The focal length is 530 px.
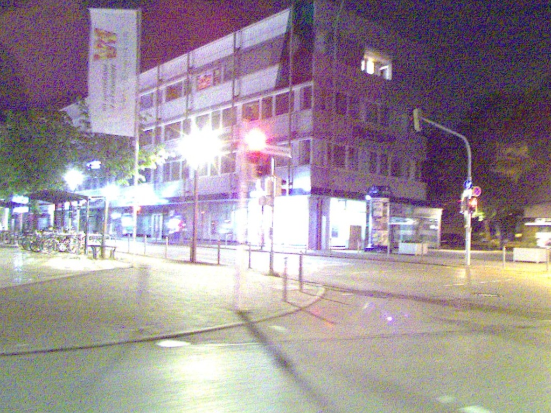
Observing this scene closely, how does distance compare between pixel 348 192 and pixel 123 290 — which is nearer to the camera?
pixel 123 290

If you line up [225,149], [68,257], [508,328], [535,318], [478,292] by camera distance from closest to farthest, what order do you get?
[508,328]
[535,318]
[478,292]
[68,257]
[225,149]

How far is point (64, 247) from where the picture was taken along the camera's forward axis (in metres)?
23.8

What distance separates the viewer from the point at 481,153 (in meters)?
44.1

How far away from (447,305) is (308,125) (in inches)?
983

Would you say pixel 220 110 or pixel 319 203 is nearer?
pixel 319 203

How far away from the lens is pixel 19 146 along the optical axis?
2750 centimetres

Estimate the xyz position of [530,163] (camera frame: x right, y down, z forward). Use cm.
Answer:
(1987, -317, 4095)

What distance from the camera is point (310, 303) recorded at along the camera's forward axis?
10.5 m

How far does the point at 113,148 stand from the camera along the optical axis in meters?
20.0

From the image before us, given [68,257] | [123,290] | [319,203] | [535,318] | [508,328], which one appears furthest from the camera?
[319,203]

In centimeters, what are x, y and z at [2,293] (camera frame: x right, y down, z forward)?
(-513, 158, 1005)

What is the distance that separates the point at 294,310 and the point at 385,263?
13247 mm

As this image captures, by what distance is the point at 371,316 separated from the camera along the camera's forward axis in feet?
30.1

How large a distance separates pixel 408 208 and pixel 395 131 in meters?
6.53

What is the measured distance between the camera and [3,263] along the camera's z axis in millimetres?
15735

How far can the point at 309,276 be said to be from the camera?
16294 mm

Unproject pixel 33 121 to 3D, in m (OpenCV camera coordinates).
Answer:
(-13.33, -4.50, 29.60)

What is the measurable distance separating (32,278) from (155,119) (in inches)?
1526

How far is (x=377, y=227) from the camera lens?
110 feet

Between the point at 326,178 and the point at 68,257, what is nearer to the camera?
the point at 68,257

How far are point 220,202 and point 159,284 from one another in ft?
109

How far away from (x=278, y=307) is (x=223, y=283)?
337 cm
